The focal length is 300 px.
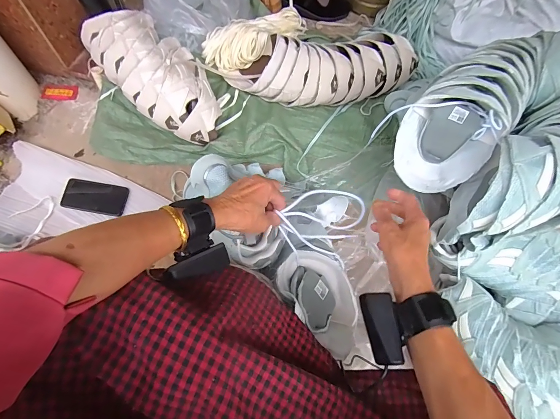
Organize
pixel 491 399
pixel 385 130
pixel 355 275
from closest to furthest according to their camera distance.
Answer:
pixel 491 399 → pixel 355 275 → pixel 385 130

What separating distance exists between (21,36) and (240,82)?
546mm

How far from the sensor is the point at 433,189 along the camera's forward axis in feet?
1.84

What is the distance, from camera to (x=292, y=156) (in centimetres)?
75.3

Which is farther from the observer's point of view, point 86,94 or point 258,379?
point 86,94

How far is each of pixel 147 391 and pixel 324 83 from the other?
2.248ft

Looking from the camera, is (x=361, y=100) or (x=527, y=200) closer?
(x=527, y=200)

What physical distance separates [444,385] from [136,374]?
0.28 meters

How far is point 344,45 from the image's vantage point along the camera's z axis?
0.73 m

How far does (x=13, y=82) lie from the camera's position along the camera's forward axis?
32.46 inches

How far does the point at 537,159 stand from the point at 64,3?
1.08 metres

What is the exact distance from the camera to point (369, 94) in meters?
0.76

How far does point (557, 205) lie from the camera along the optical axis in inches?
17.66

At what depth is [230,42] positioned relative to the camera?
0.78 meters

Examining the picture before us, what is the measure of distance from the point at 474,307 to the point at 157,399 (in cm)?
52.5

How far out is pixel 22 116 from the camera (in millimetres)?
852

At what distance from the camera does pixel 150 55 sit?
0.67m

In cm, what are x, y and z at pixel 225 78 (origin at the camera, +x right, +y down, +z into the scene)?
(-14.4, -35.0, 80.0)

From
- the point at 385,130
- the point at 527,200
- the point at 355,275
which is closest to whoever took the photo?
the point at 527,200

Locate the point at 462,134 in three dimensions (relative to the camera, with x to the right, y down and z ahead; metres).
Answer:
(0.330, -0.136, 0.540)

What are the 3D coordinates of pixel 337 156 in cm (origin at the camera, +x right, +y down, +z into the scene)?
(14.5, -13.6, 75.7)

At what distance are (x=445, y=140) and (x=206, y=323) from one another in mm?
516
